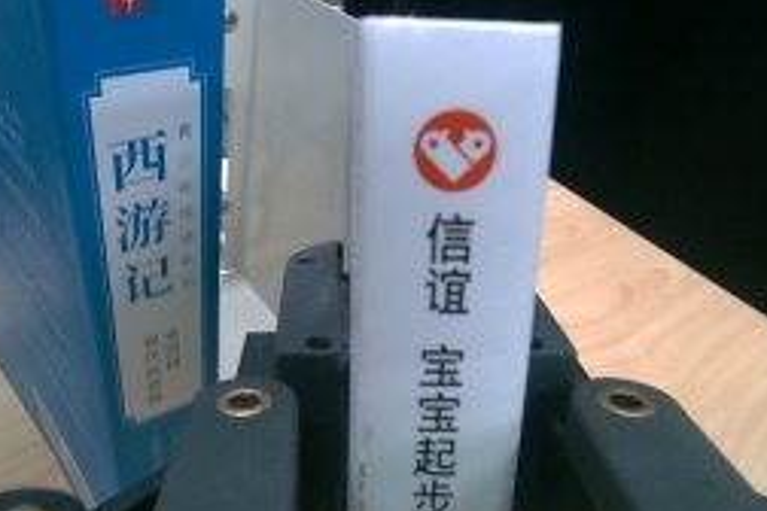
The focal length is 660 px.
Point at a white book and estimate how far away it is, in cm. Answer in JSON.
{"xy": [458, 77], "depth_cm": 6.2}
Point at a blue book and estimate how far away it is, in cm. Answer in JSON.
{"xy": [41, 1], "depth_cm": 9.2}
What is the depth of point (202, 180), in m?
0.124
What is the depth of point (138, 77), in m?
0.105
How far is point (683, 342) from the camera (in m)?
0.395
